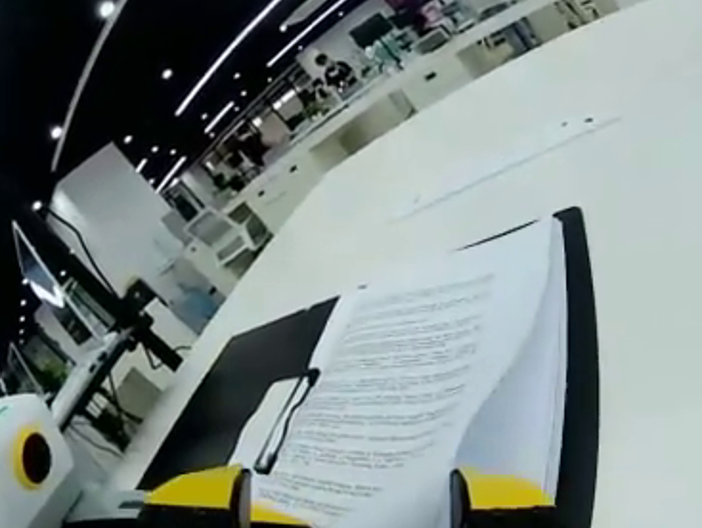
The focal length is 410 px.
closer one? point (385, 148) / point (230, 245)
Looking at point (385, 148) and point (230, 245), what sits nearer the lens is point (385, 148).
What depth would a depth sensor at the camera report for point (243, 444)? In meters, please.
Point (243, 444) appears at a camera distance of 0.311 metres.
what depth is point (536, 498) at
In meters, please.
The distance between the lens and point (536, 498) is 0.078 metres.
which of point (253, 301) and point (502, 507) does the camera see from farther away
Comparing point (253, 301) with point (502, 507), the object at greater depth is point (253, 301).
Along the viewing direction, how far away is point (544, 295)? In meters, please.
The scene depth at point (544, 295) is 0.215 metres.
